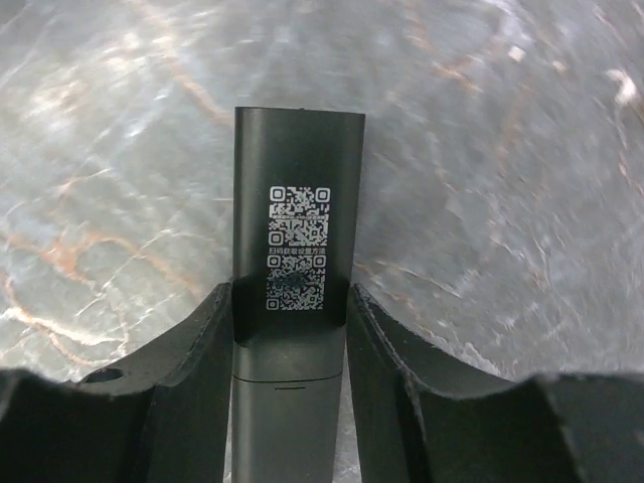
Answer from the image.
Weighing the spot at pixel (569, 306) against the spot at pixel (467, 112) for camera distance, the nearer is the spot at pixel (467, 112).
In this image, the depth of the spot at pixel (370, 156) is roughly 146 mm.
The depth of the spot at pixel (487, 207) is 157 mm.
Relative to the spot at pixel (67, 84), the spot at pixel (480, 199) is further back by 29 mm.
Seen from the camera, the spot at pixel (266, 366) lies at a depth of 145 mm.
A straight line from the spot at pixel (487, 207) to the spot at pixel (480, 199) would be 4 mm long.
